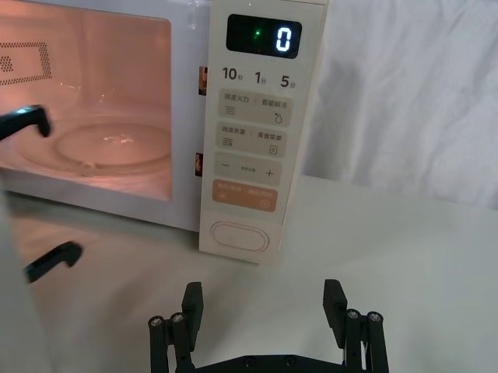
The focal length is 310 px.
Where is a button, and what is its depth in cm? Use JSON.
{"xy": [240, 235], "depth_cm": 29.8}
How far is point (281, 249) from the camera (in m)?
0.357
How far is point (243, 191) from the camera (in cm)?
27.5
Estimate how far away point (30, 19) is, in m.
0.434
